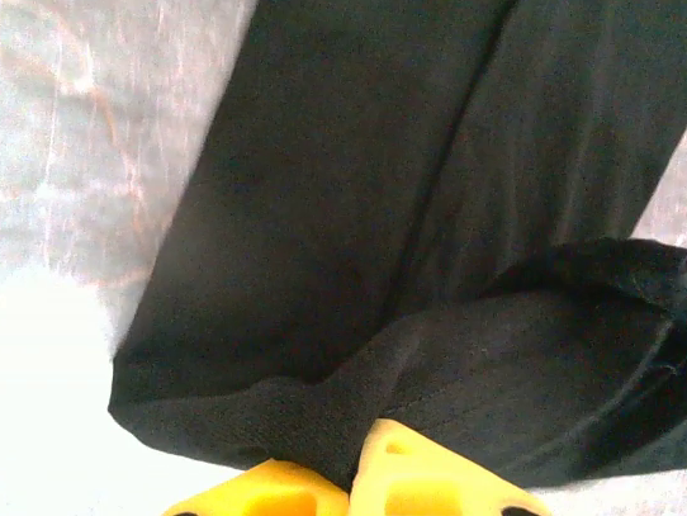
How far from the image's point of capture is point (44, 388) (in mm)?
187

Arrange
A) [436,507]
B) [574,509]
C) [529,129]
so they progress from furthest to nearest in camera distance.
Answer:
[574,509], [529,129], [436,507]

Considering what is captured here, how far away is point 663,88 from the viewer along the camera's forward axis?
0.923 ft

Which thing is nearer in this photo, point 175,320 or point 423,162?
point 175,320

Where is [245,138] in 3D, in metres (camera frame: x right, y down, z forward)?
(-0.038, -0.046, 0.195)

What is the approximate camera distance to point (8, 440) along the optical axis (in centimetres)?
18.7

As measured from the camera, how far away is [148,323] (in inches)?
7.72

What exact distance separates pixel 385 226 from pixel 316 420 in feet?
0.492

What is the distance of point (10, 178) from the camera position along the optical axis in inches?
6.58

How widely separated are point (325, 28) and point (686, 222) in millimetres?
269

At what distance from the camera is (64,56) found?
165 mm

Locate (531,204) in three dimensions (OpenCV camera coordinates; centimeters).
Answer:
(9.8, -2.8, 26.0)

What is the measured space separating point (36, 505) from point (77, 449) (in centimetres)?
2.8

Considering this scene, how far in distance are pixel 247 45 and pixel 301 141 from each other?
0.041 metres

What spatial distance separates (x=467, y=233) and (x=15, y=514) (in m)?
0.228

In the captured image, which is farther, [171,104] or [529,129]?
[529,129]

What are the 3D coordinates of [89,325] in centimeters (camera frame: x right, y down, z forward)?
(-9.7, 2.6, 18.8)

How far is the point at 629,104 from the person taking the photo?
0.897 feet

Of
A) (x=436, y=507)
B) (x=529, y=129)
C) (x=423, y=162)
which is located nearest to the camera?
(x=436, y=507)

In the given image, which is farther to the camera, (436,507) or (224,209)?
(224,209)

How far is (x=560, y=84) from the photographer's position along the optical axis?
0.822 ft

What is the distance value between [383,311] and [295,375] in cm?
5.1

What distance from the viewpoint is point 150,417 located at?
7.18 inches
